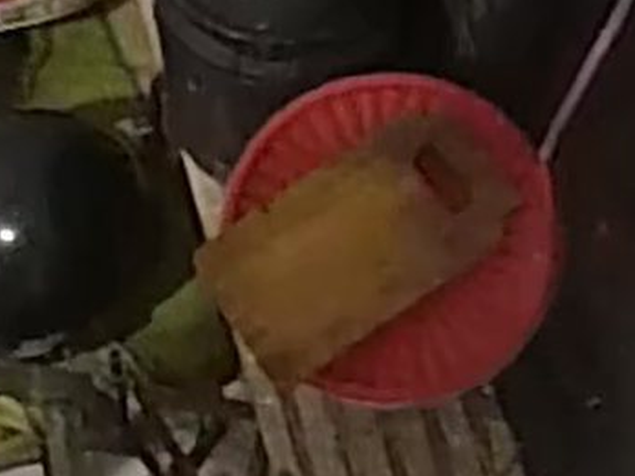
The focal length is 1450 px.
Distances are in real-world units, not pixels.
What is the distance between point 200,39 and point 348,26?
5.76 inches

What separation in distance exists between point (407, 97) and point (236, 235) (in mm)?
179

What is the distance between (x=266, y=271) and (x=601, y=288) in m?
0.259

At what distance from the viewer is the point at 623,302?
103.9 cm

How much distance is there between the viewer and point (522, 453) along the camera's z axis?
1.344 m

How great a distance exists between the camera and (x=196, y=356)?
170.0 cm

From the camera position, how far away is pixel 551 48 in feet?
3.898

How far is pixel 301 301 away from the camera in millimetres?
1126

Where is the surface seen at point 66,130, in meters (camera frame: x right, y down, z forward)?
(-0.275, -0.117, 1.589)

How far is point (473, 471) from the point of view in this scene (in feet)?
4.451

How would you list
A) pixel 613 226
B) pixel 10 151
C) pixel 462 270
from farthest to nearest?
1. pixel 10 151
2. pixel 462 270
3. pixel 613 226

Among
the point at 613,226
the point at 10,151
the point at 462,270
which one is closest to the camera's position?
the point at 613,226

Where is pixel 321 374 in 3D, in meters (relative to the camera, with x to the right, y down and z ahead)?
(0.003, 0.105, 1.118)

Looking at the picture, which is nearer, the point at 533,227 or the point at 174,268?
the point at 533,227

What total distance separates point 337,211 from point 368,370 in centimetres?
13.0

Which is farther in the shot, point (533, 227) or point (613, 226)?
point (533, 227)

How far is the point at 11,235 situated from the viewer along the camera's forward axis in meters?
1.499

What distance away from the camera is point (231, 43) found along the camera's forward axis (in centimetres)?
127.6

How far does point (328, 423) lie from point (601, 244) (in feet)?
1.424

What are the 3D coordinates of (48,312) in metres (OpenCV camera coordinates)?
(-0.301, 0.083, 1.611)

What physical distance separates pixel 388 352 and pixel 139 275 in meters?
0.597

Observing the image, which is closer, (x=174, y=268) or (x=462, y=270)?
(x=462, y=270)

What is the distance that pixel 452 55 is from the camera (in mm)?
1231
